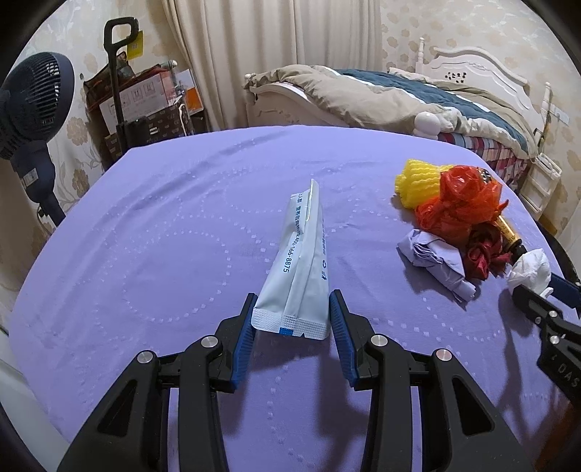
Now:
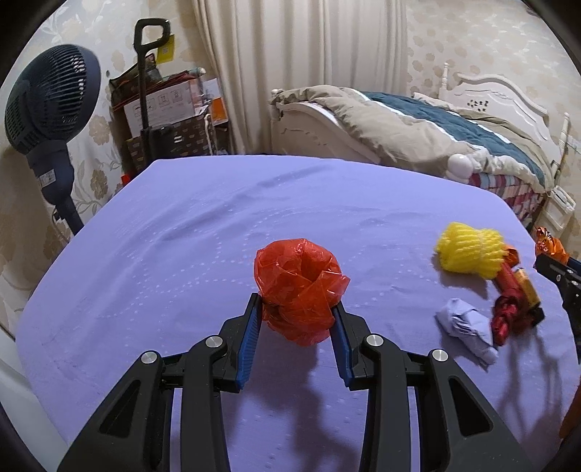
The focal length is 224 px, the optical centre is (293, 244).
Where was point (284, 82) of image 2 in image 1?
[257, 67]
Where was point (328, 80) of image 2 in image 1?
[301, 62]
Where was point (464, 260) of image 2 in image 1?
[423, 193]
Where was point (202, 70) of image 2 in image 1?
[174, 62]
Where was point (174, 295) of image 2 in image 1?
[138, 252]
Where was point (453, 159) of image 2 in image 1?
[419, 117]
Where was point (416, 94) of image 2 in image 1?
[391, 69]
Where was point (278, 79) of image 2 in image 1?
[251, 65]
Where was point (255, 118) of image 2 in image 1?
[230, 104]
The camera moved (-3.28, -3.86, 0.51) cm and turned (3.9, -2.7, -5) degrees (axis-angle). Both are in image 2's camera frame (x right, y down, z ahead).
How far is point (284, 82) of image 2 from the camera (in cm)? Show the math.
In image 1: (257, 67)
Lens distortion: too large to triangulate
Estimated depth: about 150.7 cm
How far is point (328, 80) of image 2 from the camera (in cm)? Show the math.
In image 1: (301, 62)
Lens distortion: too large to triangulate
Estimated depth: about 153.6 cm
